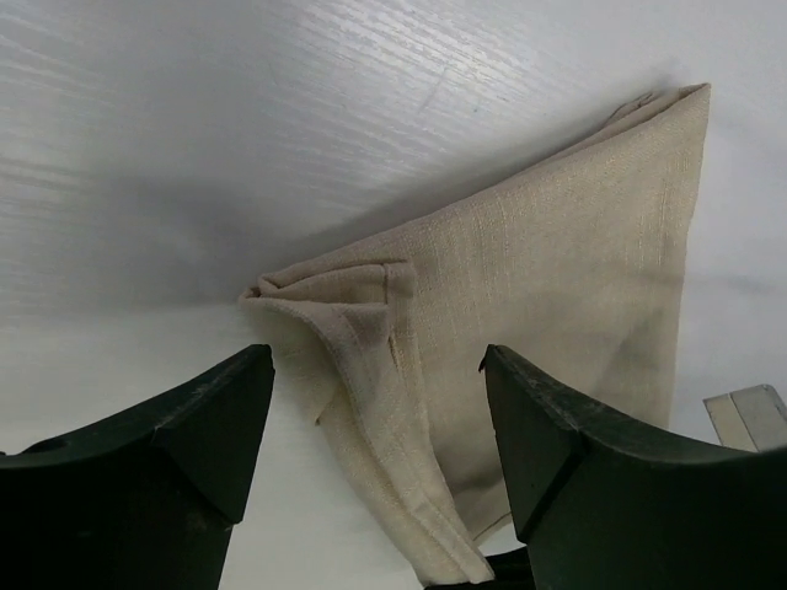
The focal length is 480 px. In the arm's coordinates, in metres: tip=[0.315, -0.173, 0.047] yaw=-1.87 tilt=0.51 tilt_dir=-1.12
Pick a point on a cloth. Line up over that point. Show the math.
Cloth: pixel (556, 264)
Going straight down, the gripper lands at: (365, 333)
Offset right in the image ≈ 0.094 m
Offset up in the image ≈ -0.004 m
Image right, in the arm's axes = (cos(yaw), sin(yaw)) = (cos(-1.87), sin(-1.87)) = (-0.295, -0.956)
Image up, in the arm's axes = (-sin(yaw), cos(yaw)) = (0.956, -0.295)
Move = offset right * image right + offset up * image up = 0.094 * (-0.295, -0.956) + (-0.004) * (0.956, -0.295) = (-0.032, -0.089) m
Goal = tip + move = (0.315, -0.173) + (-0.032, -0.089) = (0.283, -0.262) m
Distance to move = sqrt((-0.032)^2 + (-0.089)^2) = 0.095 m
Lined up before moving (within 0.02 m)? 0.095 >= 0.02, so no
